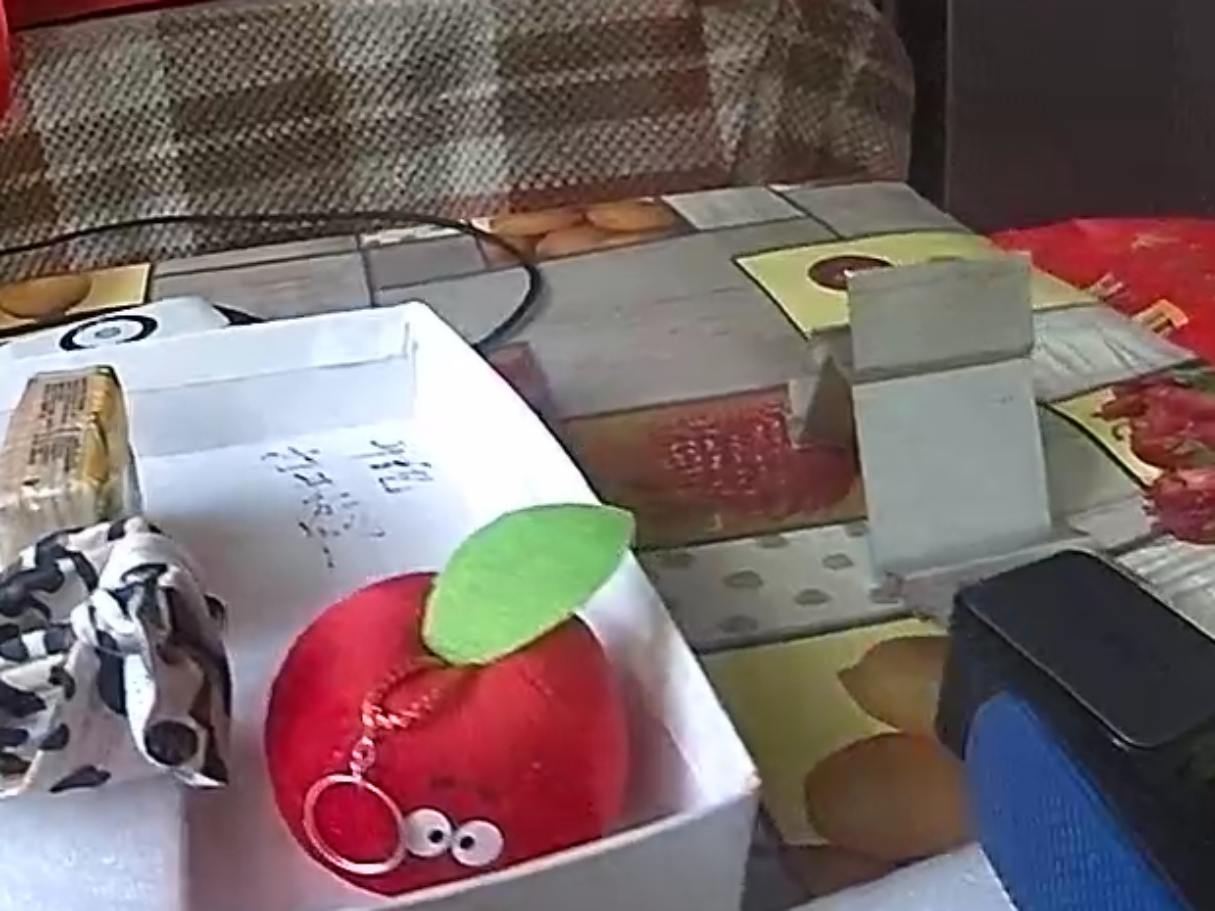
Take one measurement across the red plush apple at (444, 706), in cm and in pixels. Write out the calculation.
True size ≈ 6.4 cm
Edges: (265, 754), (610, 663)
Size in pixels = √((610 − 265)² + (754 − 663)²) = 357 px
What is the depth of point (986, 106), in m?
0.706
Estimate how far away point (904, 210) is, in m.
0.566
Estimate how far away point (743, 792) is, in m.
0.176
